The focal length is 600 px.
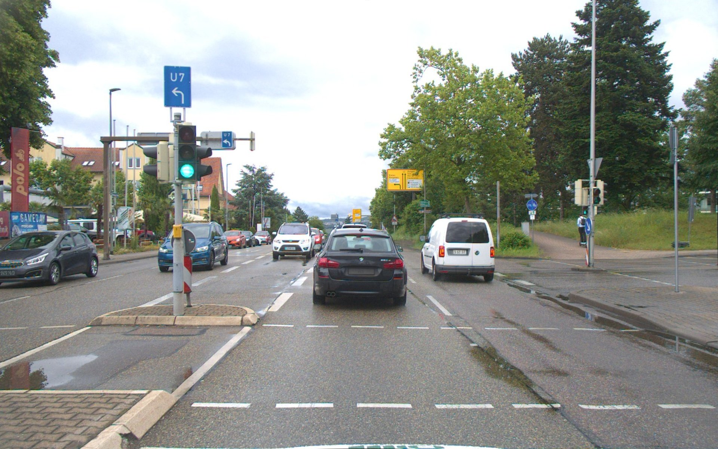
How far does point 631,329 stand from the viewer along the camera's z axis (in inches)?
368

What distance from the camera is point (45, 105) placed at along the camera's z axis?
2918cm

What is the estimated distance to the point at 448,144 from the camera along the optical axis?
4366cm

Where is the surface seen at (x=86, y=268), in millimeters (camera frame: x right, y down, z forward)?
(-8563, 1384, 18553)

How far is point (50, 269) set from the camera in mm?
16490

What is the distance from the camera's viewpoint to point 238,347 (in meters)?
7.55

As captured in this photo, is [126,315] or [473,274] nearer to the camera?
[126,315]

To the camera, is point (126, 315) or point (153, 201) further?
point (153, 201)

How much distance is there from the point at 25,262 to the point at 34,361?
10.9 metres

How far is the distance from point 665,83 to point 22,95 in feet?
141

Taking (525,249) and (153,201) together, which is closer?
(525,249)

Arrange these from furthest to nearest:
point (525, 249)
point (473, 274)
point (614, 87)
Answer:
point (614, 87)
point (525, 249)
point (473, 274)

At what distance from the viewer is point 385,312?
35.5 feet

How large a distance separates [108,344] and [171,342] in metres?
0.77

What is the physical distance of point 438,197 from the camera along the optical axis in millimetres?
52449

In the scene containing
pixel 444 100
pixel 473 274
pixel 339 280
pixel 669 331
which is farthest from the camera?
pixel 444 100

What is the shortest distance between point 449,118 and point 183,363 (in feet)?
120

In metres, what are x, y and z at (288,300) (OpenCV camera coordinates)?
(-1.57, 1.56, 12.41)

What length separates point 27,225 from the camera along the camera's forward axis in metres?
24.8

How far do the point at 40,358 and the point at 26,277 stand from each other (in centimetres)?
1082

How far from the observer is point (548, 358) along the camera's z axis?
7159 mm

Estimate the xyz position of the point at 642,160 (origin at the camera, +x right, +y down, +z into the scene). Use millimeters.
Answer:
(20626, -4250, 44863)

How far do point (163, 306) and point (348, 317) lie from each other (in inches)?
128
